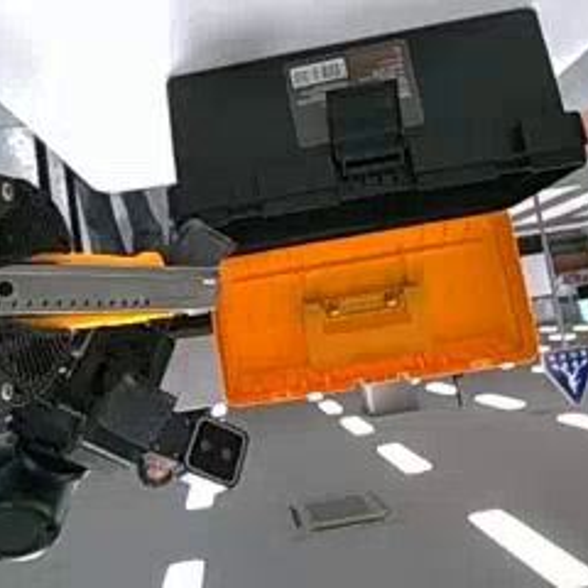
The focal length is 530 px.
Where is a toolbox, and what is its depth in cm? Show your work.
Pixel: (478, 116)
Opposite edges: (177, 173), (560, 98)
Size in pixels = sqrt((560 - 177)^2 + (173 - 98)^2) = 390 px
True size ≈ 32.8 cm
Distance from the camera = focal length * true size / size in pixels = 530 * 32.8 / 390 = 44.6 cm
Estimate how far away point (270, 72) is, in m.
0.47
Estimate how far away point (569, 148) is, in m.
0.43
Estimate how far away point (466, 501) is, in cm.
431.6
